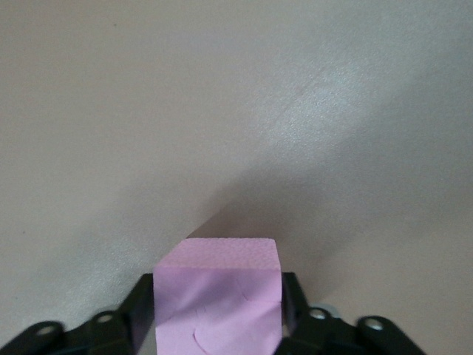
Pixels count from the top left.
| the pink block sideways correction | 2mm to the right |
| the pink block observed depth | 133mm |
